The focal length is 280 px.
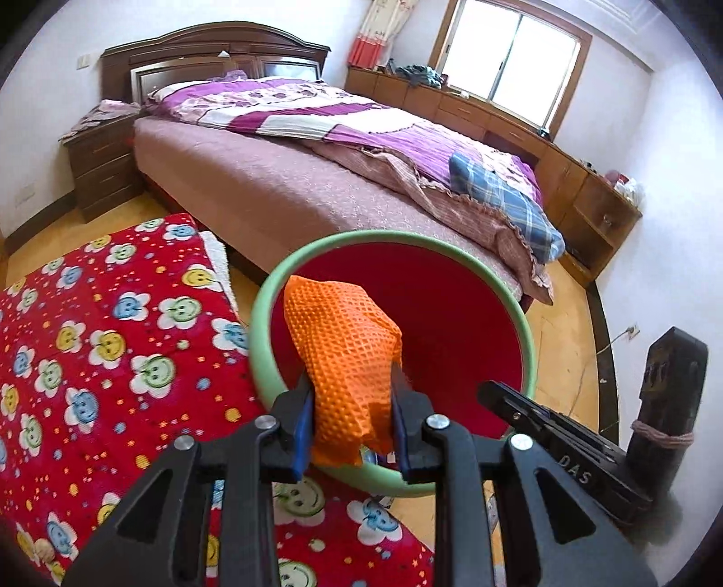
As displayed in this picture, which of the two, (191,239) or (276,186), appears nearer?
(191,239)

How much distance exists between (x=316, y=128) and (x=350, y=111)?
2.314 feet

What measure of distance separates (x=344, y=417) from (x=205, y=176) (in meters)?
0.93

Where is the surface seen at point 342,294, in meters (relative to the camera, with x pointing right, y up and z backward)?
(-0.007, 0.002, -0.124)

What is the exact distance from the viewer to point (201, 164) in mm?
722

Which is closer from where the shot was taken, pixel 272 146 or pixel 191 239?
pixel 191 239

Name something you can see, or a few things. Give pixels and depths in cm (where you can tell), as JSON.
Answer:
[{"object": "bed", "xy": [294, 189], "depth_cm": 61.8}, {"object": "dark post", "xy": [669, 384]}, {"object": "nightstand", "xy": [104, 166]}, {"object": "orange mesh wad", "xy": [344, 343]}, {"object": "green-rimmed bin", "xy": [262, 325], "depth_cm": 17.2}]

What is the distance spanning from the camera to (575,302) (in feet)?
4.89

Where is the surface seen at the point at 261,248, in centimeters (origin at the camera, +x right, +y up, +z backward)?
(-27.7, 14.4, -75.6)

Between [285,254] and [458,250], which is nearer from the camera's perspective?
[458,250]

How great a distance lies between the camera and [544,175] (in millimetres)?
1944

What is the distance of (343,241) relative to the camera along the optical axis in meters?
0.27

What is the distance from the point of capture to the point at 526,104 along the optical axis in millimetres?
2027

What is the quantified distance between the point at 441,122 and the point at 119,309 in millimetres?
2972

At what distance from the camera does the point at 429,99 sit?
222.8 centimetres

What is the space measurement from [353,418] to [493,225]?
554 millimetres

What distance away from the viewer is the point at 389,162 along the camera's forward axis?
620mm

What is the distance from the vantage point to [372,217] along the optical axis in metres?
0.57
